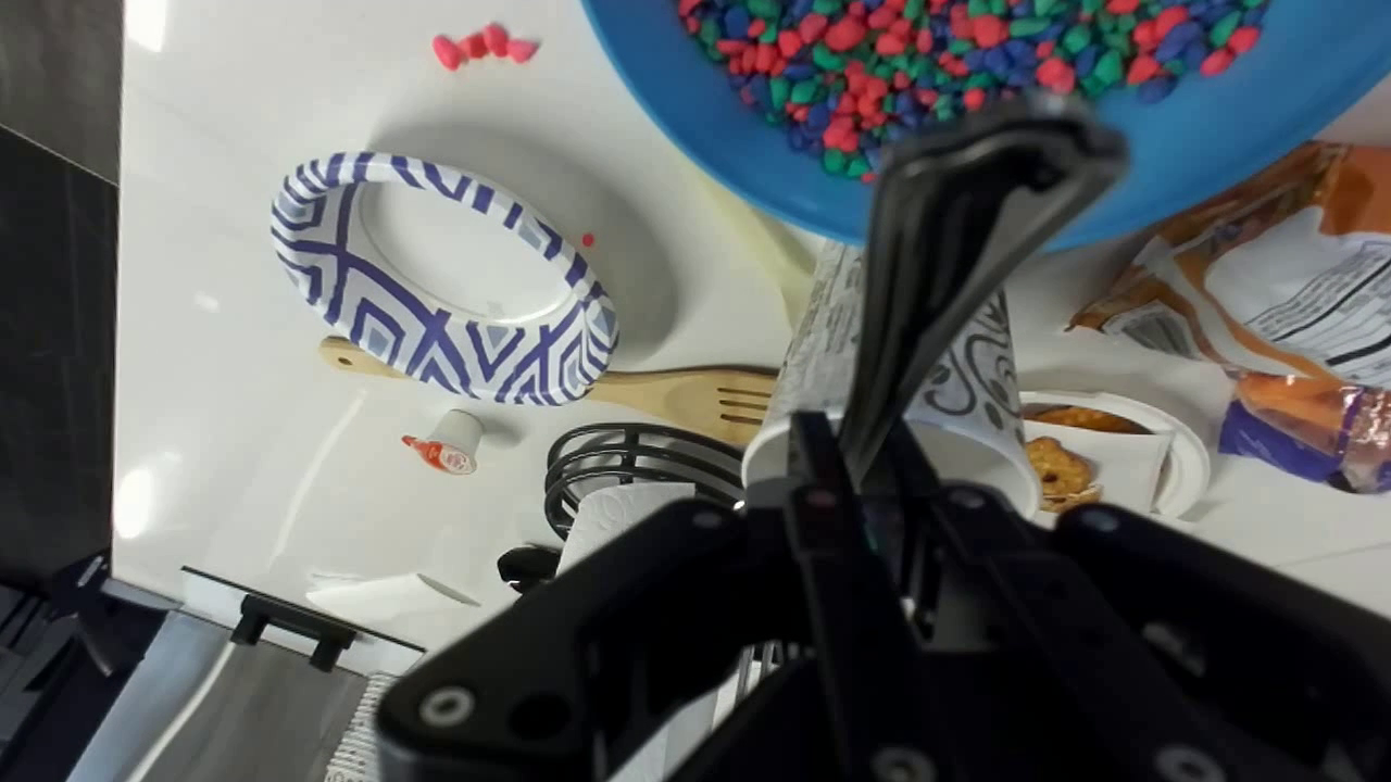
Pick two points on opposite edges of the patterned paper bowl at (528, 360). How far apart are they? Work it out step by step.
Actual span ≈ 14.6 cm
Edges: (280, 193), (610, 358)
Span in pixels = √((610 - 280)² + (358 - 193)²) = 369 px
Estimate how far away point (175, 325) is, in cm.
48.7
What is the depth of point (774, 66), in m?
0.213
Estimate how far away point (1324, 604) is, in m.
0.102
